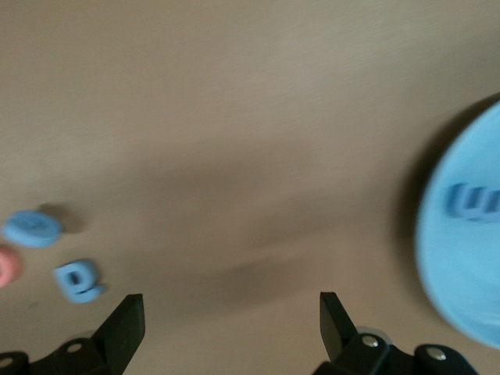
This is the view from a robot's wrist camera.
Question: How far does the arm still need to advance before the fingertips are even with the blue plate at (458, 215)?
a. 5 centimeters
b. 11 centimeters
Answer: a

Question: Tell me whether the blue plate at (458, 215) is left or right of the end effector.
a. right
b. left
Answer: a

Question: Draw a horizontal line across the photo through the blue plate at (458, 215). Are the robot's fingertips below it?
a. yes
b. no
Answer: a

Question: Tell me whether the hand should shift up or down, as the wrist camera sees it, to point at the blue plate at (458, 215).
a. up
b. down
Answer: a

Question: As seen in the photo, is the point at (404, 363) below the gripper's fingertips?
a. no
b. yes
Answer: b

